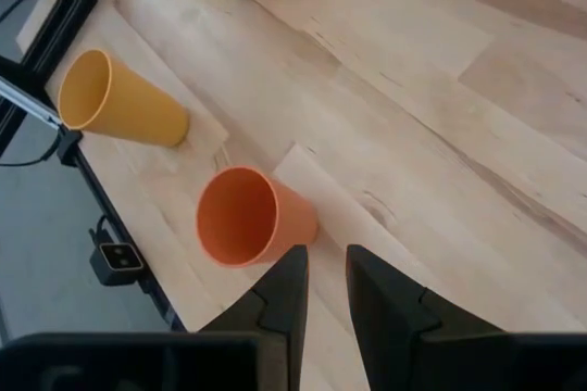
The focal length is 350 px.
Input: In standard image coordinates, is the x value of the yellow-orange cup located at 113,104 less than half the image width?
A. no B. yes
Output: B
Input: To slide the orange-red cup located at 255,217 until it touches the yellow-orange cup located at 113,104, which way, left or right, must the orange-red cup located at 255,217 be pushed as seen in the image?
A. right B. left
Output: B
